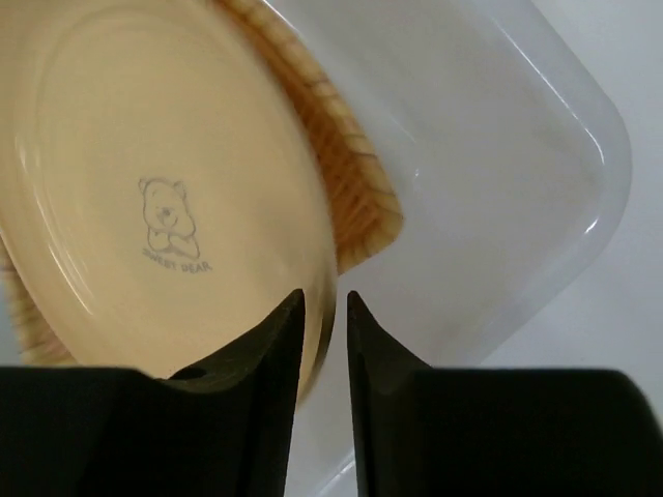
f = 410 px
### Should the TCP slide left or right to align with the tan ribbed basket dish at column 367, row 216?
Right

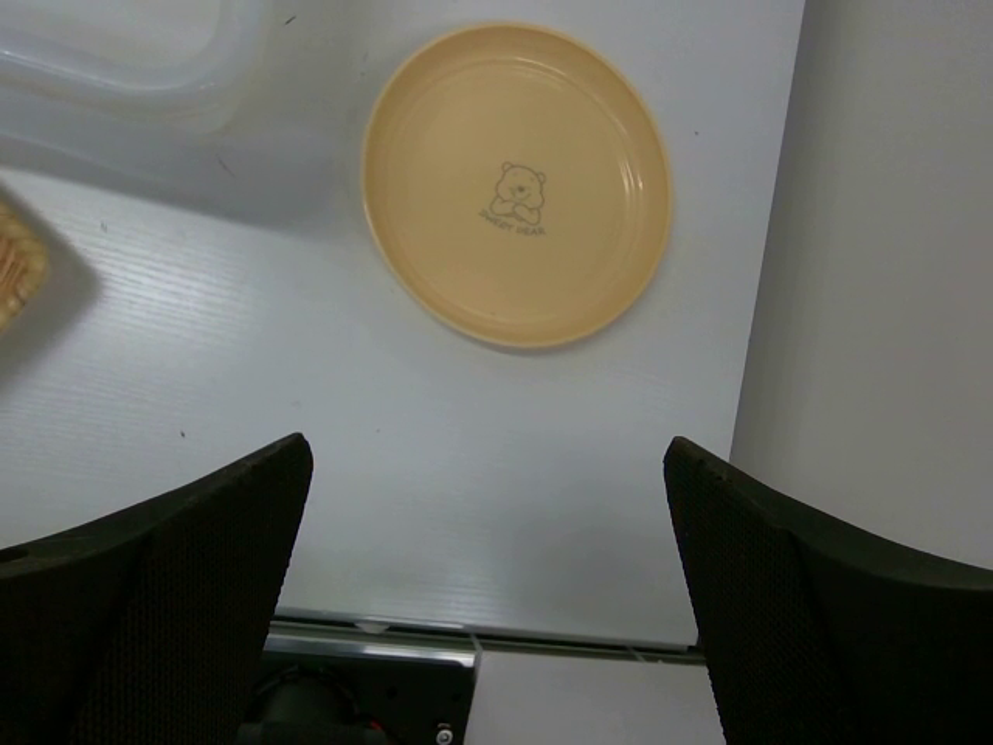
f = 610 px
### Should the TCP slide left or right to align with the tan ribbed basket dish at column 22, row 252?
Left

